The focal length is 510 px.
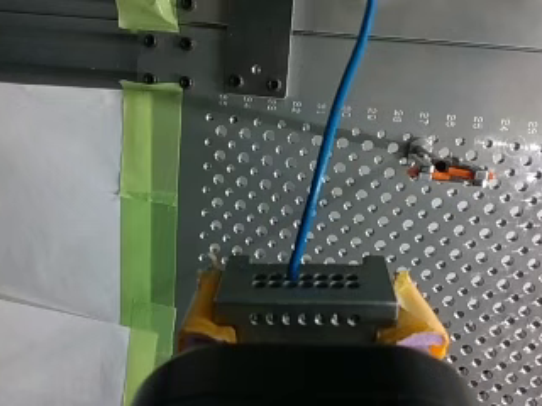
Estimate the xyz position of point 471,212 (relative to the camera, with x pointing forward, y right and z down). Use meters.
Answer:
(0.397, 0.159, 0.007)

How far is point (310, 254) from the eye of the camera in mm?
427

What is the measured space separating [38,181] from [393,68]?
12.52 inches

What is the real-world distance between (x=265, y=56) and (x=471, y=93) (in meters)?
0.16

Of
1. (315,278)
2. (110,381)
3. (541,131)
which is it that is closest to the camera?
(315,278)

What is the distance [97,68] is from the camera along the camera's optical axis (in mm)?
440

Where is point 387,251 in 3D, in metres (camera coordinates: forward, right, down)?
(0.414, 0.096, 0.040)

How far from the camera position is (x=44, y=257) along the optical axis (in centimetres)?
47.5

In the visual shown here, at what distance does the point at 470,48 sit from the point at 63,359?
1.475 ft

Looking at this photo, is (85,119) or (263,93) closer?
(263,93)

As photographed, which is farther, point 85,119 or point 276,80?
point 85,119

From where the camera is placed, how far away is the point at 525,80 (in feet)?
1.23

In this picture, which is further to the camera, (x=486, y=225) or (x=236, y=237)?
(x=236, y=237)

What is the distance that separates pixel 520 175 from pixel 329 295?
32.7 cm

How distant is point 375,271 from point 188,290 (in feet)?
1.14

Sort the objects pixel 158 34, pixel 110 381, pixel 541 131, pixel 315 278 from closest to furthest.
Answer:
pixel 315 278, pixel 541 131, pixel 158 34, pixel 110 381

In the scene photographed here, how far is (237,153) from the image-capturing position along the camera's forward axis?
0.42 m

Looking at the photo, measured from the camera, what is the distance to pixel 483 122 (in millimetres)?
384

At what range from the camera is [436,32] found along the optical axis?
37.9 cm

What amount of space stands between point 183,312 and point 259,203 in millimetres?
122

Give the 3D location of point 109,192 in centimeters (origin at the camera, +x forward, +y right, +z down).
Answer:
(45.0, -13.9, -0.9)

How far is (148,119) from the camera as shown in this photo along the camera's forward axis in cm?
43.2

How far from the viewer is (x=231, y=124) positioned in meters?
0.42
